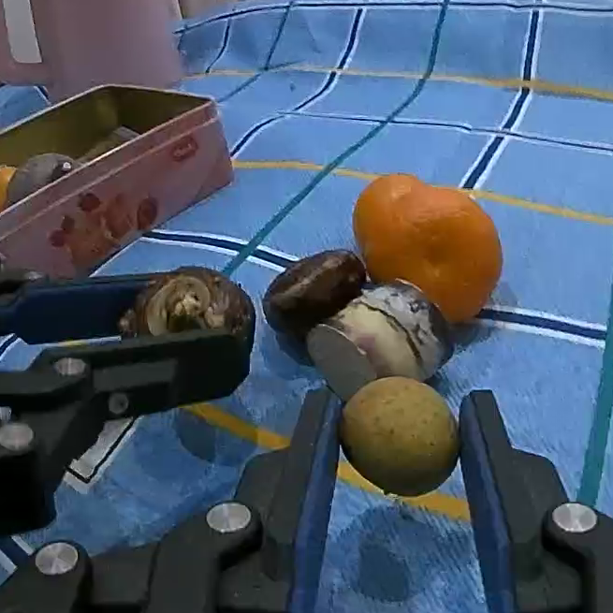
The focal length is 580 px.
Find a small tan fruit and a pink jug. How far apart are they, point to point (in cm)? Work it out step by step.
Small tan fruit: pixel (400, 435), depth ≈ 11.2 cm
Pink jug: pixel (98, 1), depth ≈ 42.6 cm
Difference in the image plane ≈ 37.3 cm
Depth difference = 42.6 − 11.2 = 31.4 cm
Total distance = √(difference in the image plane² + depth difference²) = √(37.3² + 31.4²) = 48.8 cm
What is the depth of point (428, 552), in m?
0.13
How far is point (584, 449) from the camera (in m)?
0.15
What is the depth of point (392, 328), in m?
0.16
